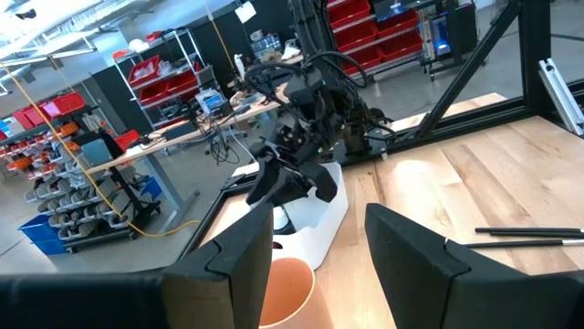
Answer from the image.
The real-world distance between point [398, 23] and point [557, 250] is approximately 4.05 m.
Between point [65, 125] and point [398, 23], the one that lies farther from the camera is point [398, 23].
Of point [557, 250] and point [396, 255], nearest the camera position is point [396, 255].
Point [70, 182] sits 2.57 m from the camera.
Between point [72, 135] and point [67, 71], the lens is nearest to point [72, 135].
